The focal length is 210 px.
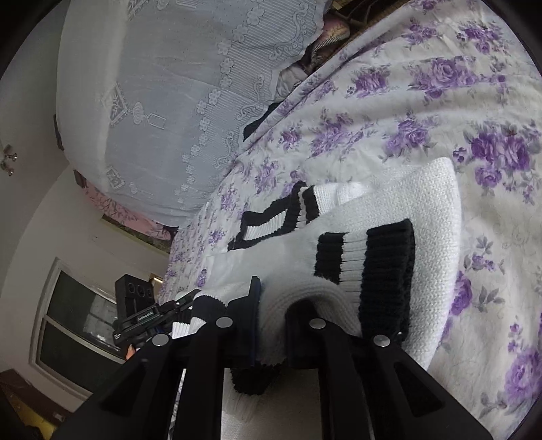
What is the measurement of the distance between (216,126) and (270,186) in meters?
0.403

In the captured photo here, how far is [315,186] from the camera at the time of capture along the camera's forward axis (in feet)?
0.520

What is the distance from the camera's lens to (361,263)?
9.3cm

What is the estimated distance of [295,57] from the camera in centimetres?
34.3

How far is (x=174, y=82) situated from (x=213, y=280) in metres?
0.571

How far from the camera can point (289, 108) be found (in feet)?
1.028

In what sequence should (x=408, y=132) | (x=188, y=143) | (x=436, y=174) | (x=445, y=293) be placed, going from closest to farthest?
(x=445, y=293) → (x=436, y=174) → (x=408, y=132) → (x=188, y=143)

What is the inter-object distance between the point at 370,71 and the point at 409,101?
2.94 inches

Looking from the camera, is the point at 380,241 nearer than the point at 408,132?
Yes

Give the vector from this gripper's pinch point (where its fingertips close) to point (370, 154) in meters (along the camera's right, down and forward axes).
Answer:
(0.079, -0.098, 0.020)

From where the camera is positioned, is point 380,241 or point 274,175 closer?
point 380,241

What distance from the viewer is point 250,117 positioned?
540mm

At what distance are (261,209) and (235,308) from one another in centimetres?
22.8

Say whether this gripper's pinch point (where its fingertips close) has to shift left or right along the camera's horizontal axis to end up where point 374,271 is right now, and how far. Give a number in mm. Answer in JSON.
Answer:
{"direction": "right", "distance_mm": 45}

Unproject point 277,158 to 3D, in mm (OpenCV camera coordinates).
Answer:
(7, -117, 326)

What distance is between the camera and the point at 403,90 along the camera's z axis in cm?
12.4

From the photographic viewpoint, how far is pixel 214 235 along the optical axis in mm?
458

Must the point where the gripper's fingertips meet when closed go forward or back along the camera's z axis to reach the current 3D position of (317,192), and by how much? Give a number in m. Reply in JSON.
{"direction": "forward", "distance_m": 0.026}

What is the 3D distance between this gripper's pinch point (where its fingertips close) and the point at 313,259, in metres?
0.030

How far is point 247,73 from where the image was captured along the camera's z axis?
0.412 metres

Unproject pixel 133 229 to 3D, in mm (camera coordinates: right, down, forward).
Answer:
(-1275, -2, 1600)

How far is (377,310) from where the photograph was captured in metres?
0.078

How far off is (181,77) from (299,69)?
339 mm

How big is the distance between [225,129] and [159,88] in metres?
0.273

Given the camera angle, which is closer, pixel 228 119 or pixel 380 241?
pixel 380 241

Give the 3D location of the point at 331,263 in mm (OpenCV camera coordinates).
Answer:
(33, 19, 112)

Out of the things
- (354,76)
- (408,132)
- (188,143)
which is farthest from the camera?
(188,143)
